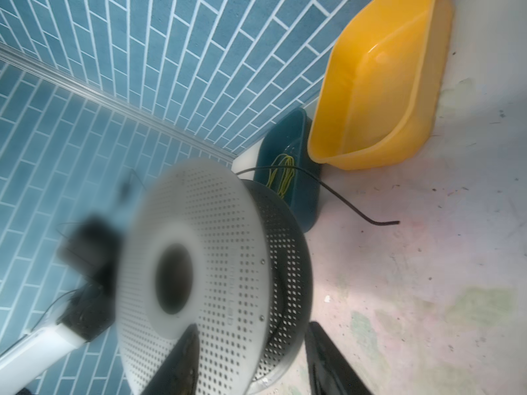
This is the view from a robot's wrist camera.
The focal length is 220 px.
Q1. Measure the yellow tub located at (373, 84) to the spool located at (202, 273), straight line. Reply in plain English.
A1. The straight-line distance between the yellow tub located at (373, 84) and the spool located at (202, 273) is 15.5 in.

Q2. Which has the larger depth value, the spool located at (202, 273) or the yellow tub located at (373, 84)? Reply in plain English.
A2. Given the spool located at (202, 273) and the yellow tub located at (373, 84), the farther one from the lens is the yellow tub.

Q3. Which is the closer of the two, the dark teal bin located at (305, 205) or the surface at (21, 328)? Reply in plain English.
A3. Between the surface at (21, 328) and the dark teal bin located at (305, 205), the nearer to the camera turns out to be the dark teal bin located at (305, 205).

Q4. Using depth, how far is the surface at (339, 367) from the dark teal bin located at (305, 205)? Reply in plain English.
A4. Between the surface at (339, 367) and the dark teal bin located at (305, 205), the distance is 12.7 in.

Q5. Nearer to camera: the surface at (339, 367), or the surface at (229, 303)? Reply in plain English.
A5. Out of the surface at (339, 367) and the surface at (229, 303), closest to the camera is the surface at (339, 367).

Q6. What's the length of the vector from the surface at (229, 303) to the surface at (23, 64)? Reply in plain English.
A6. The direct distance between the surface at (229, 303) and the surface at (23, 64) works out to 38.4 in.

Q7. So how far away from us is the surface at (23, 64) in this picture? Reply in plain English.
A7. Looking through the camera, the surface at (23, 64) is about 25.4 in away.

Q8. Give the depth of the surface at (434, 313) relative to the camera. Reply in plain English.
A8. The surface at (434, 313) sits 8.9 in from the camera.

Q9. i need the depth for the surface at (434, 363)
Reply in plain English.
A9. The scene depth at the surface at (434, 363) is 8.4 in.

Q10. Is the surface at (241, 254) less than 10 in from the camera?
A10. Yes.

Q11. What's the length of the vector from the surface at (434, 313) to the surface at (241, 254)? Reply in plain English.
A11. A string stretched from the surface at (434, 313) to the surface at (241, 254) would measure 8.4 in.

